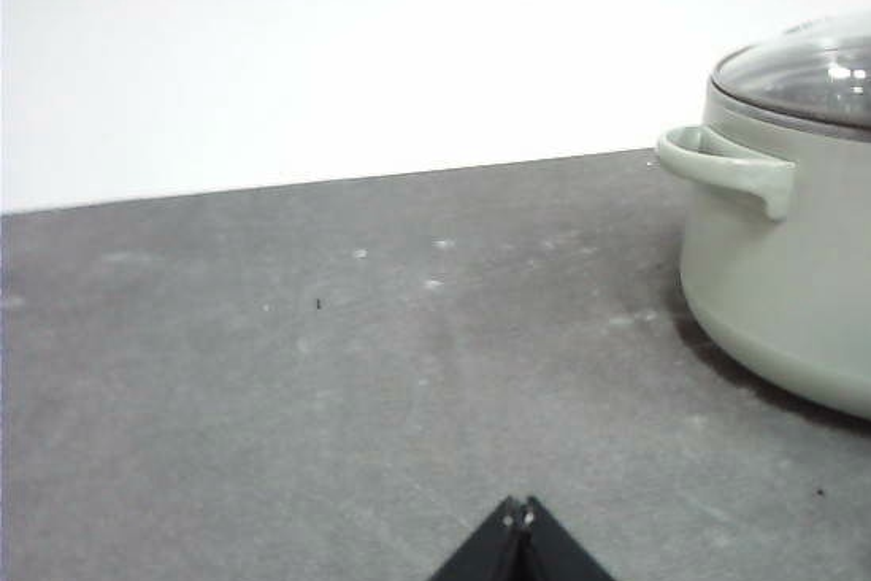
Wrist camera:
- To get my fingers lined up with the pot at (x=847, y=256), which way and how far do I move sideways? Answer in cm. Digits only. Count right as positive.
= 13.1
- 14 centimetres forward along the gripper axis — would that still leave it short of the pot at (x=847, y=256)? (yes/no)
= yes
